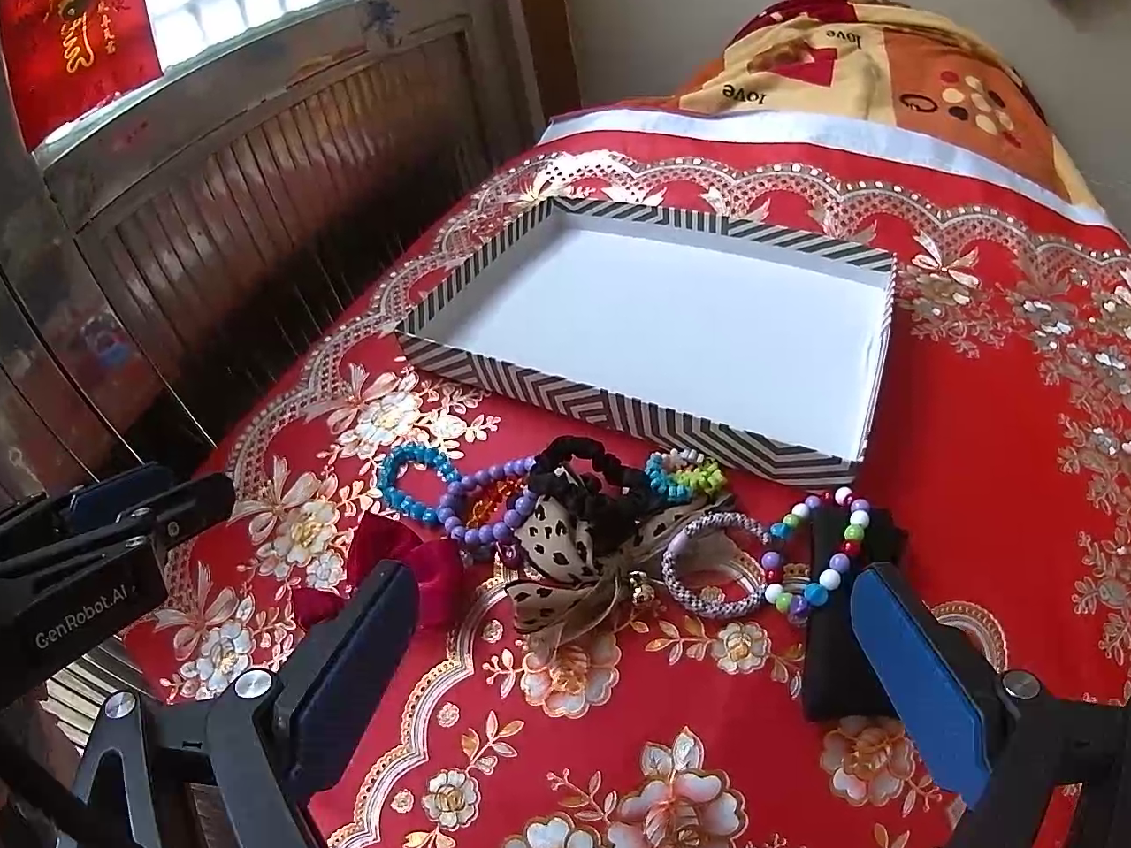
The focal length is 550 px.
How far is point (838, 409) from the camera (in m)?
0.331
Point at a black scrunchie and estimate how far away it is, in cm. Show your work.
Position in the image: (614, 517)
Edge pixels: (548, 446), (637, 525)
Apparent size = √((637 - 548)² + (525 - 446)²) = 119 px
Physical size ≈ 6.1 cm
Distance = focal length · physical size / apparent size = 550 · 6.1 / 119 = 28.2 cm
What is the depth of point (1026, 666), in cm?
20.4
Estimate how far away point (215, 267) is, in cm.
43.2
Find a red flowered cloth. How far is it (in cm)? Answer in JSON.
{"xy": [638, 781], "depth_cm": 20.2}
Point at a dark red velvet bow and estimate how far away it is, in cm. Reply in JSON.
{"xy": [383, 538], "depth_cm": 27.3}
